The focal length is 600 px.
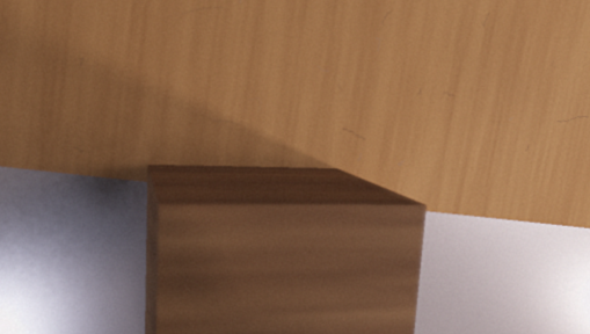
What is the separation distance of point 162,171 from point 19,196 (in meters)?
0.04

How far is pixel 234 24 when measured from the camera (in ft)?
0.54

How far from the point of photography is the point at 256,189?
0.13 meters

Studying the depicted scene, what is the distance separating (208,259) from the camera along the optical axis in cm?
11.4

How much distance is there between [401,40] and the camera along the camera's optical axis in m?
0.18

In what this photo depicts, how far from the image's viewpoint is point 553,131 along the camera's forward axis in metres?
0.20

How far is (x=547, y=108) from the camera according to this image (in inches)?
7.64

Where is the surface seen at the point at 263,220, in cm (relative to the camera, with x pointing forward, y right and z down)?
(11.6, -0.6, 1.1)

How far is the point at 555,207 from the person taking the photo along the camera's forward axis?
0.657 ft

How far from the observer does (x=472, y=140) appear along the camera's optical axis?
18.8cm

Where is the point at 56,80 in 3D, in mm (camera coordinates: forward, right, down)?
(153, -61, -22)
